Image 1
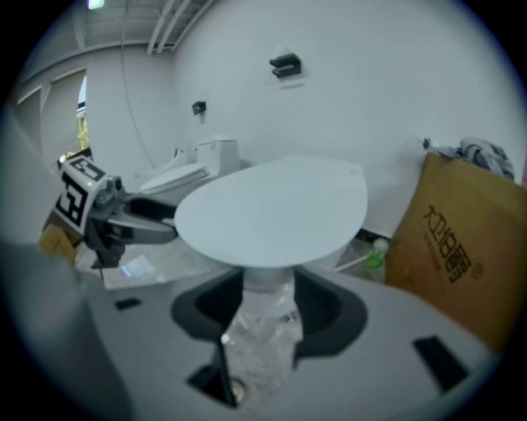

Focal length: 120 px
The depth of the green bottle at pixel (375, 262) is 54.0 cm.
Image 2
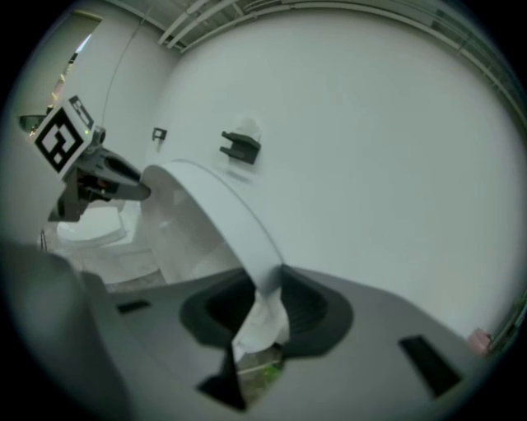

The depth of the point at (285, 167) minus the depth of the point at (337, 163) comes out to 8.1 cm.
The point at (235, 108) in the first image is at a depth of 90.8 cm.
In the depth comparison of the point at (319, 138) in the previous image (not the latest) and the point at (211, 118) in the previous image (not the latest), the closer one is the point at (319, 138) in the previous image (not the latest).
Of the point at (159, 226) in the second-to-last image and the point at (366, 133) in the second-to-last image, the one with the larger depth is the point at (366, 133) in the second-to-last image.
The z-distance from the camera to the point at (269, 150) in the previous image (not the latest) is 90.5 cm.
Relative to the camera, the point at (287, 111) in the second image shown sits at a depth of 46.5 cm.
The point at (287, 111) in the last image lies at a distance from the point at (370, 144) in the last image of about 36.8 cm.
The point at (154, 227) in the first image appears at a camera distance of 12.7 cm.
